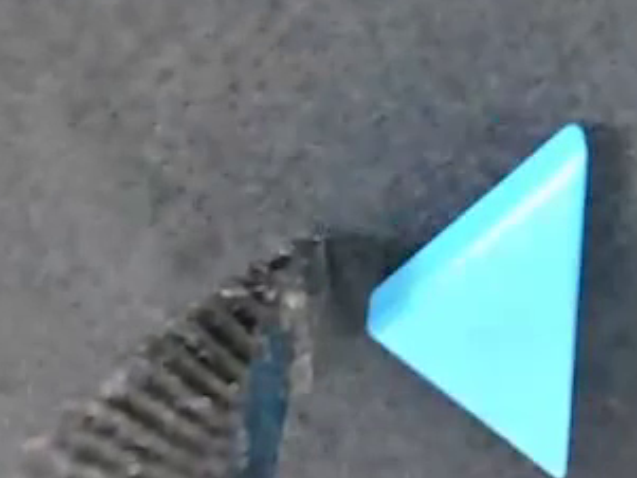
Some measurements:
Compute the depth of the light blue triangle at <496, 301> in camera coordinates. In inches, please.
4.6 in
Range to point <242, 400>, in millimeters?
101 mm
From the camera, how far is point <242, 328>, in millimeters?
110 mm
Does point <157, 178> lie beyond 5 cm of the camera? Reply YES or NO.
YES
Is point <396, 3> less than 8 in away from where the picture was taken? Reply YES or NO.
YES
